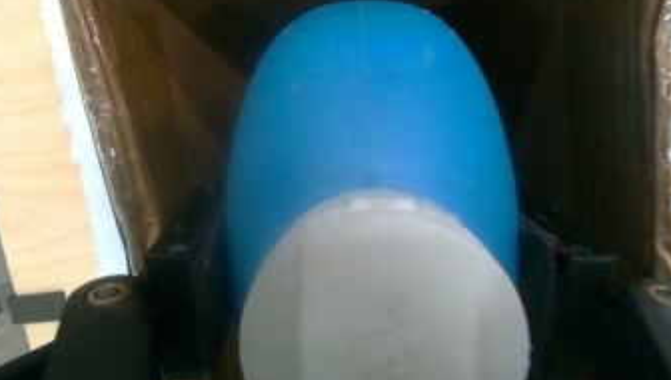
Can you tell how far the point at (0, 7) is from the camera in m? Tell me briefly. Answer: Estimated at 0.250 meters.
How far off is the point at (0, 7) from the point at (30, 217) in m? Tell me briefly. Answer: approx 0.136 meters
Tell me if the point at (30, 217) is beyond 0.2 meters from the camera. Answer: Yes
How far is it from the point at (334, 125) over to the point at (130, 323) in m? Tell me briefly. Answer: Just about 0.043 meters.
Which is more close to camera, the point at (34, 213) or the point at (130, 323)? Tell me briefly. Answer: I'd say the point at (130, 323).
